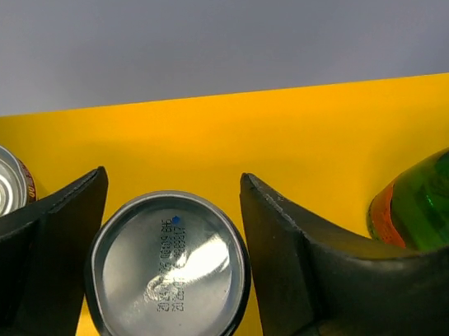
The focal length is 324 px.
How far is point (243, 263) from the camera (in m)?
0.10
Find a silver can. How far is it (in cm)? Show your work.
Pixel: (168, 264)
Edge pixels: (86, 263), (249, 263)
Size in pixels = 249 - 86 = 163 px
Physical size ≈ 5.1 cm
Distance = focal length * physical size / size in pixels = 324 * 5.1 / 163 = 10.1 cm
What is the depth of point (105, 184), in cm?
14.9
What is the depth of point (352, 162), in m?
0.27
